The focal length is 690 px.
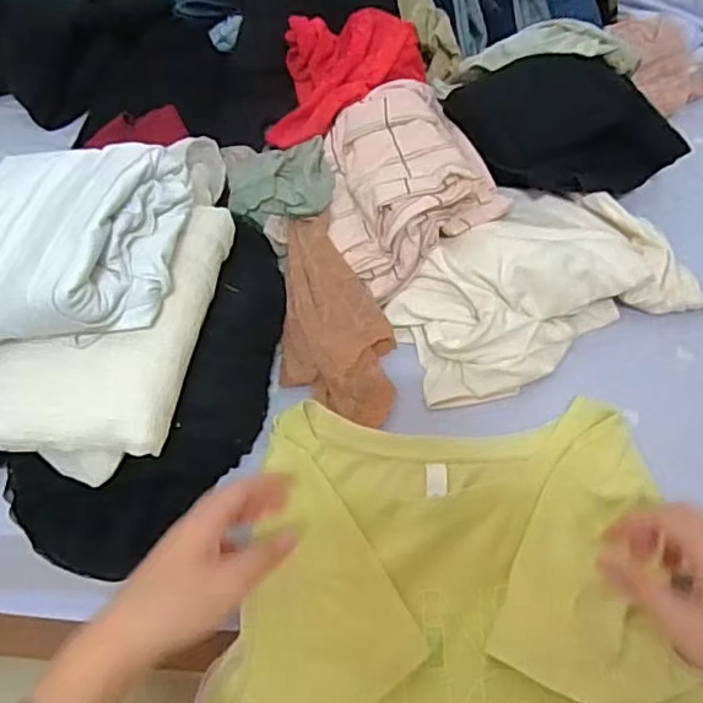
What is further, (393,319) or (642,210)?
(642,210)

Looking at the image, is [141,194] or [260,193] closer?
[141,194]

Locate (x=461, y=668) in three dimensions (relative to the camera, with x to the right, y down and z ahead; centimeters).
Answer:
(7.5, 21.7, 48.0)

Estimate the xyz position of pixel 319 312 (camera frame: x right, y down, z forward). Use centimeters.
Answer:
(-2.7, -3.4, 59.1)

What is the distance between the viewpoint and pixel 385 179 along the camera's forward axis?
1.934 feet

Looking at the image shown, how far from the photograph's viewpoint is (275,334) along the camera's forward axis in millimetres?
592

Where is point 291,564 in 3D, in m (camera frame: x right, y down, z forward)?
(-0.043, 0.152, 0.494)

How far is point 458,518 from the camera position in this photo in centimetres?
52.1

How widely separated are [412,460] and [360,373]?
8.3 centimetres

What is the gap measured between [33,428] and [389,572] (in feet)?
0.886

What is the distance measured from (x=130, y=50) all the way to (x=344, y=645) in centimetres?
63.5

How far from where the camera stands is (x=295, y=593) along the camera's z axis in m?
0.486

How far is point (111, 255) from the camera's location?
455 millimetres

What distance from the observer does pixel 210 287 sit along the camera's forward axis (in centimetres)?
52.0

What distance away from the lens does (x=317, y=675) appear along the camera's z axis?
46.0cm

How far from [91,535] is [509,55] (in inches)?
21.99

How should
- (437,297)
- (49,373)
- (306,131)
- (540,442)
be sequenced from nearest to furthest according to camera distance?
(49,373)
(540,442)
(437,297)
(306,131)

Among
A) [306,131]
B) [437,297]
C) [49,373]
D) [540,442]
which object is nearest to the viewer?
[49,373]

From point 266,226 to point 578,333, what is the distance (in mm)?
291

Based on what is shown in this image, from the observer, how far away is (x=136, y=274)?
0.467m

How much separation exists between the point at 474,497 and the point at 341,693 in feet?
0.545

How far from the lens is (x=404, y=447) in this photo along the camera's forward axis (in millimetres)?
543

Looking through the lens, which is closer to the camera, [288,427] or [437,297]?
[288,427]
